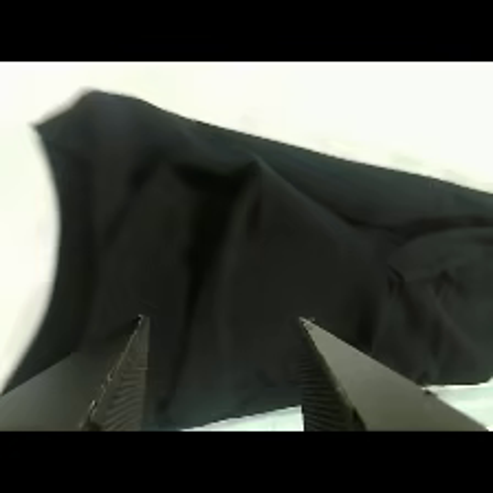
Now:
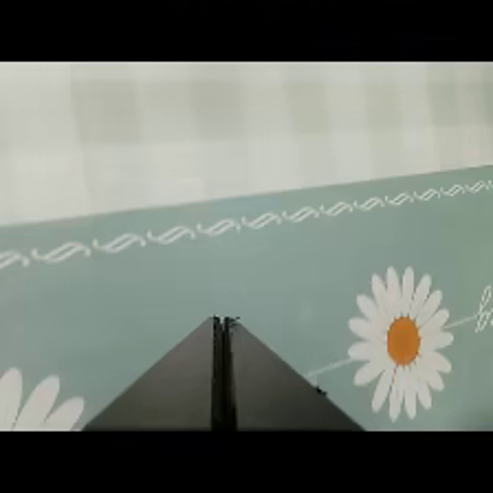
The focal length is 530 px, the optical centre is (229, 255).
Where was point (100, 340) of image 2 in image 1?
out of view
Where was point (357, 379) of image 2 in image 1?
out of view
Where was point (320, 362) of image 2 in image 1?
out of view
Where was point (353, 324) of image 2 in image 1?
out of view
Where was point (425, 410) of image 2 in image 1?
out of view
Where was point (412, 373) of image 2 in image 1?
out of view
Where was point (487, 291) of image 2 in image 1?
out of view
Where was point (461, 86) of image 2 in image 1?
out of view
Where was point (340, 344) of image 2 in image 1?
out of view
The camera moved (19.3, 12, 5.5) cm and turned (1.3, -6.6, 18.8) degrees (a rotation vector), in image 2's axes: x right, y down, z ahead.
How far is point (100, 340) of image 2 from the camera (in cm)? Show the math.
In image 1: out of view, so can't triangulate
Estimated depth ≈ 31.3 cm
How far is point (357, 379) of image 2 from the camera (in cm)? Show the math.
In image 1: out of view, so can't triangulate
Estimated depth ≈ 40.7 cm
